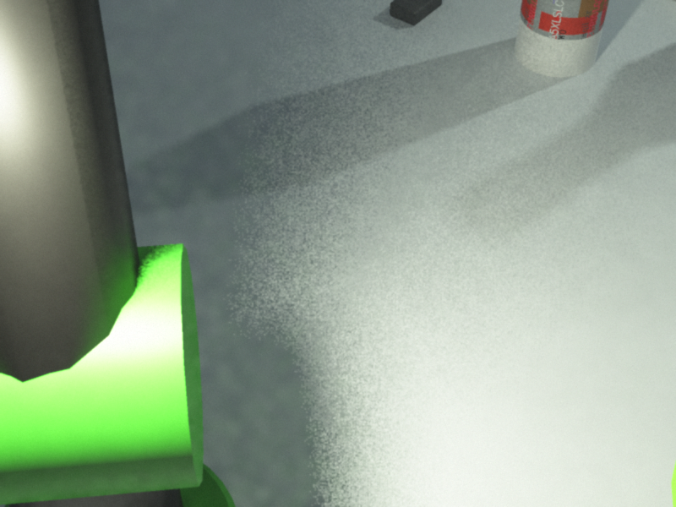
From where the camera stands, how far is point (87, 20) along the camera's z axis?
0.346 metres

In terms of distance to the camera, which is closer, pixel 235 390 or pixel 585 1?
pixel 235 390

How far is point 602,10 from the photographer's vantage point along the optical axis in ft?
2.941

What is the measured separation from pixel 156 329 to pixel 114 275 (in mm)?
28

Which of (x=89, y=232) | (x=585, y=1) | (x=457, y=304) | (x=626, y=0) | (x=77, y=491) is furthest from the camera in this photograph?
(x=626, y=0)

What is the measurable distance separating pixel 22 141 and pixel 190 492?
0.302 m

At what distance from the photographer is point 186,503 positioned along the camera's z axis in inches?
22.93

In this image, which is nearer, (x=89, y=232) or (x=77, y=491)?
(x=89, y=232)

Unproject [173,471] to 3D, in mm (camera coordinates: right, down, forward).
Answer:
(-68, 90, 422)

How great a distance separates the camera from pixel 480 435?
2.158ft

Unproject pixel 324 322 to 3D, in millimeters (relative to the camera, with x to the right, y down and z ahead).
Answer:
(-10, 49, 724)

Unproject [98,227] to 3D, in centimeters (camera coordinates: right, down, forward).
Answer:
(-9.0, -1.0, 38.2)

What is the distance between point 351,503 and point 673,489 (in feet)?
0.666

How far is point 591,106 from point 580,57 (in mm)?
50

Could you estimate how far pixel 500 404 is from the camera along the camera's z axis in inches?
26.59

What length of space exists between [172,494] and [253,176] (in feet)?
1.210

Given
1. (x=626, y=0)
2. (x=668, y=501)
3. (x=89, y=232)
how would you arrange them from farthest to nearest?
(x=626, y=0), (x=668, y=501), (x=89, y=232)

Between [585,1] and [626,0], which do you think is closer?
[585,1]

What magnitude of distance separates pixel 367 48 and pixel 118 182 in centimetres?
60.5

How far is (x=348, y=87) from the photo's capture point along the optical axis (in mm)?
919

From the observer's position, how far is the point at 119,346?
1.331 feet

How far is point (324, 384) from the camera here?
686 millimetres

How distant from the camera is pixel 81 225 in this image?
0.374 metres
